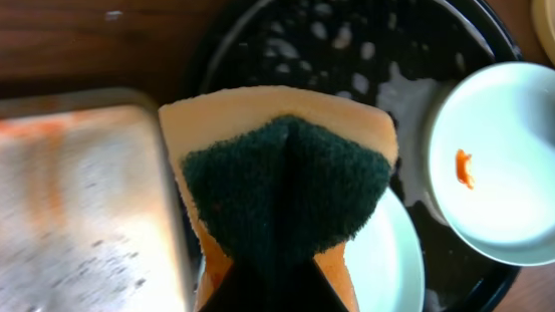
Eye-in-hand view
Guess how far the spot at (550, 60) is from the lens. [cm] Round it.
roughly 36cm

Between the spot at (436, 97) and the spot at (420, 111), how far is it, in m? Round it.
roughly 0.02m

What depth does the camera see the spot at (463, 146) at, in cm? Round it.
roughly 31cm

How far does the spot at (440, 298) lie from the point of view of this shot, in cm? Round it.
roughly 31cm

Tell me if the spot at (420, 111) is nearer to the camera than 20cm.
no

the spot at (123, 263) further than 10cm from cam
yes

